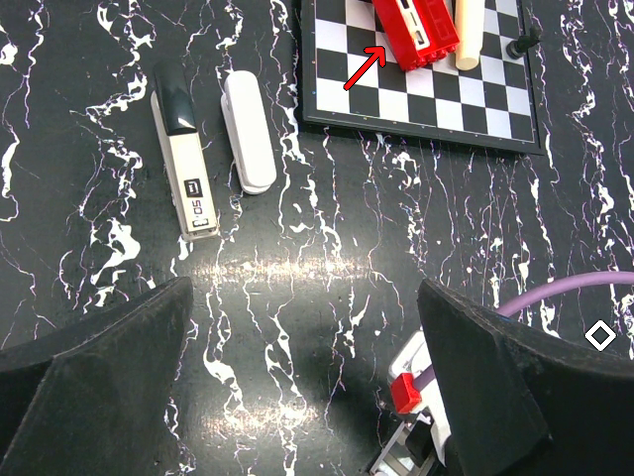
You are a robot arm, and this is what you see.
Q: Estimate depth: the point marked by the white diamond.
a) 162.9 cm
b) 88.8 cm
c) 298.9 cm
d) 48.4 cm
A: d
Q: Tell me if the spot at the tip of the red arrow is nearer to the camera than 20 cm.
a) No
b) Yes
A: a
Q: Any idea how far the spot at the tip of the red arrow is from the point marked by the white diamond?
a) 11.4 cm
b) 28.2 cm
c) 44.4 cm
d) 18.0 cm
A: c
